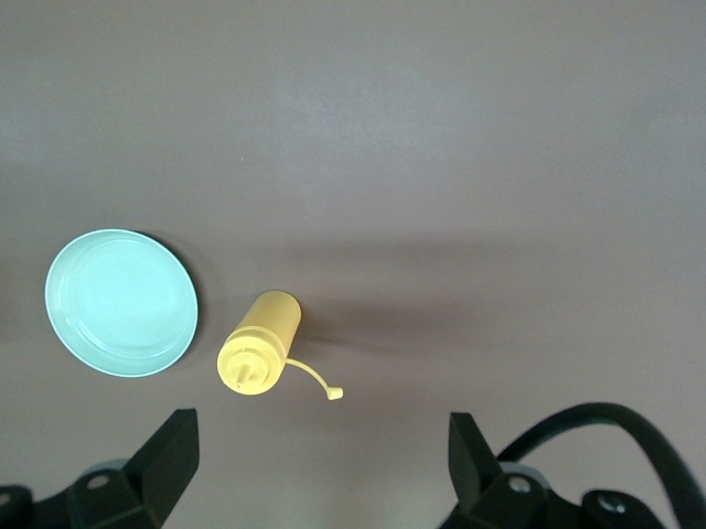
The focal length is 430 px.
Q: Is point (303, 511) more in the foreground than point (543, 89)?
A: no
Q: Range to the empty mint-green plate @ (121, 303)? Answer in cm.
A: The empty mint-green plate @ (121, 303) is at a depth of 56.7 cm.
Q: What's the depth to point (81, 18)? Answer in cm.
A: In camera coordinates, point (81, 18) has a depth of 49.8 cm.
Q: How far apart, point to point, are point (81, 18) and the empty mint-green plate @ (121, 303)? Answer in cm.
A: Point (81, 18) and the empty mint-green plate @ (121, 303) are 35.0 cm apart.
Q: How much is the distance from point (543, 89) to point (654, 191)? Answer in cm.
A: Measured in 3D, the distance from point (543, 89) to point (654, 191) is 18.7 cm.
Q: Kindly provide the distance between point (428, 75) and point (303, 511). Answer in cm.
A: The distance separating point (428, 75) and point (303, 511) is roughly 62.7 cm.
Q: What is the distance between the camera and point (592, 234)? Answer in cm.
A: The camera is separated from point (592, 234) by 53.1 cm.
